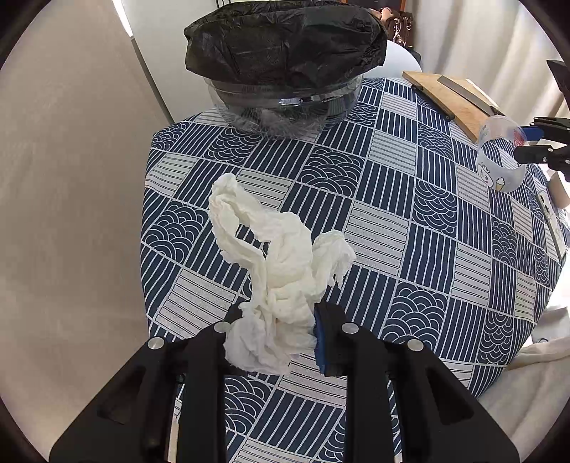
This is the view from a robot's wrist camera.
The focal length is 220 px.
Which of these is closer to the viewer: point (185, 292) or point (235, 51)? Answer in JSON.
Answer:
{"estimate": "point (235, 51)"}
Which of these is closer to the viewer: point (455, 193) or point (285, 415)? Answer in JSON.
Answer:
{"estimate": "point (285, 415)"}
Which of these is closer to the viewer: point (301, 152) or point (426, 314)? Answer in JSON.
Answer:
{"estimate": "point (426, 314)"}
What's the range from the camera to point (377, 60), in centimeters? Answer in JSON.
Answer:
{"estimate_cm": 18.1}
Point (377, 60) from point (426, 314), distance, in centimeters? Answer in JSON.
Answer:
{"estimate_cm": 29.4}
